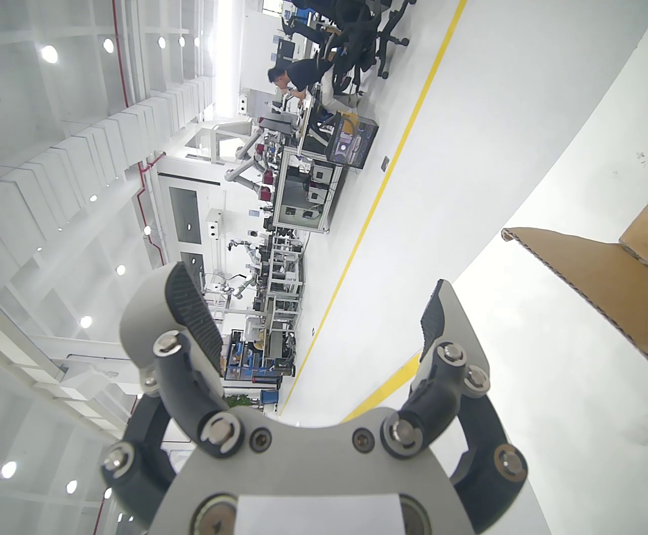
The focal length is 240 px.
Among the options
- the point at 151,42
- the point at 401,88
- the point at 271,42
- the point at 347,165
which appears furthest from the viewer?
the point at 271,42

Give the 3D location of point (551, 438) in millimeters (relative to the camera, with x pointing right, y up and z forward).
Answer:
(317, -227, 294)

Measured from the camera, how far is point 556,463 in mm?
281

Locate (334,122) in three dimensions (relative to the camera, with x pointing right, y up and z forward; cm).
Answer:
(19.7, 157.9, 254.5)

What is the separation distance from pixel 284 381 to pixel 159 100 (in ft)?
24.592

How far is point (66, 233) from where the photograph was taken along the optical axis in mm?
4442

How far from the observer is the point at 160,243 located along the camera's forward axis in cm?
834.2

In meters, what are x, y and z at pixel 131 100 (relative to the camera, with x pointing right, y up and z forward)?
(-4.531, 4.168, 5.553)

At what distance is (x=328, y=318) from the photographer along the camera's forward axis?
10.932ft

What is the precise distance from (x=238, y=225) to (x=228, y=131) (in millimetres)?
3402

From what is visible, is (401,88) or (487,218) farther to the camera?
(401,88)

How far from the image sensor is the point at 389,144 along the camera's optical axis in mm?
2187

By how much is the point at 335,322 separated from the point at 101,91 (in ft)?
23.499

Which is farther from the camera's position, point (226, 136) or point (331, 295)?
point (226, 136)

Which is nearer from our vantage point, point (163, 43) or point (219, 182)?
point (163, 43)

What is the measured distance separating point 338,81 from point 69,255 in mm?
5525

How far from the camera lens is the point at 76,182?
12.774ft

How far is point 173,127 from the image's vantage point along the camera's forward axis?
20.799 ft

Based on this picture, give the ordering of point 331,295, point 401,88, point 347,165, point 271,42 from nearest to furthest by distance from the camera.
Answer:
point 401,88 → point 347,165 → point 331,295 → point 271,42

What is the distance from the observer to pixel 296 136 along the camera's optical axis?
2.984 m

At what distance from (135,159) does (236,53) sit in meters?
5.353

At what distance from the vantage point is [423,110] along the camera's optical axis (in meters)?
1.721

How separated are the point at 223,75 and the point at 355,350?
986.4 centimetres
